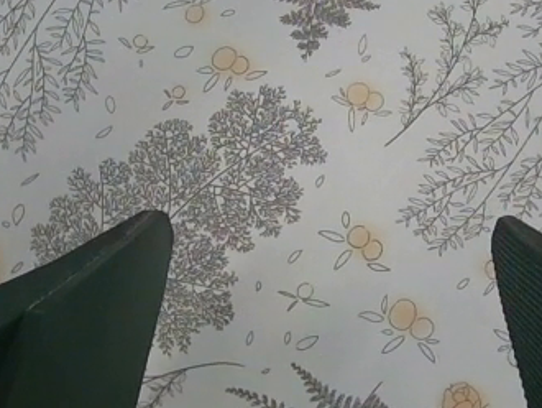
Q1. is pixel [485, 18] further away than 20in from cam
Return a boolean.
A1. False

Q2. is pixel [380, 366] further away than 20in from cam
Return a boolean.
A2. False

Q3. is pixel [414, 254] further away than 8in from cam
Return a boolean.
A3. True

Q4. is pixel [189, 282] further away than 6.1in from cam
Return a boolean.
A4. True

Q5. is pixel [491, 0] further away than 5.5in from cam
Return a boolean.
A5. True

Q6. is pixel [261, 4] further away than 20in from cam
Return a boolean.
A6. False

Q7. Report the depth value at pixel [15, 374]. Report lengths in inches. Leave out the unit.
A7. 3.4

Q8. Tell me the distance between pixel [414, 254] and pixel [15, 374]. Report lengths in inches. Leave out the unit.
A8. 8.1

